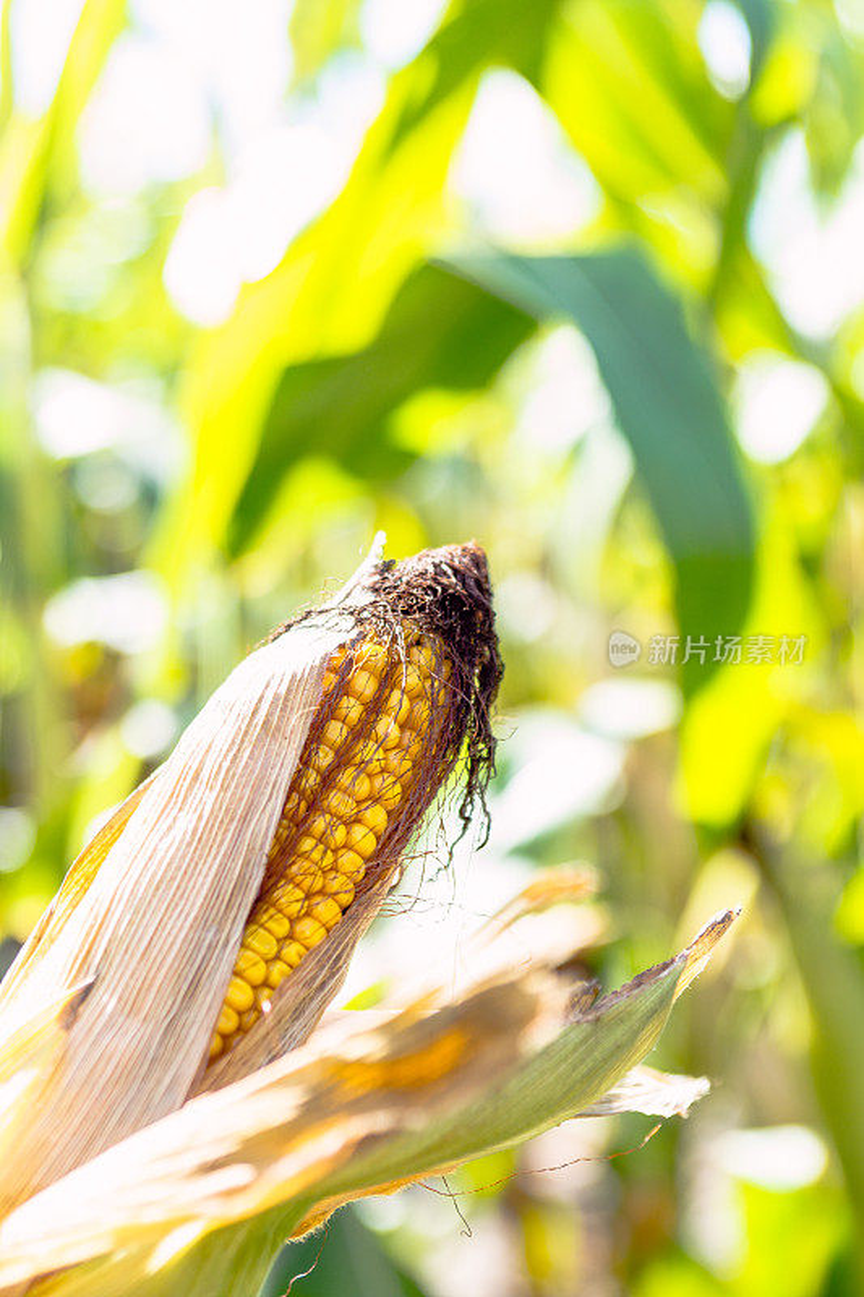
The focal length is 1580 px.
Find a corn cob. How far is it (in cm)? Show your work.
Position in the image: (339, 809)
Edge pixels: (216, 1056), (420, 634)
Size in the image = sqrt((420 - 216)^2 + (1056 - 634)^2) = 469 px
Real size ≈ 13.0 cm
Distance = focal length * real size / size in the image = 1580 * 13.0 / 469 = 43.8 cm
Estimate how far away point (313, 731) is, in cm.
43.8
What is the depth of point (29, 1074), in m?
0.417
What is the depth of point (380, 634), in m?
0.437
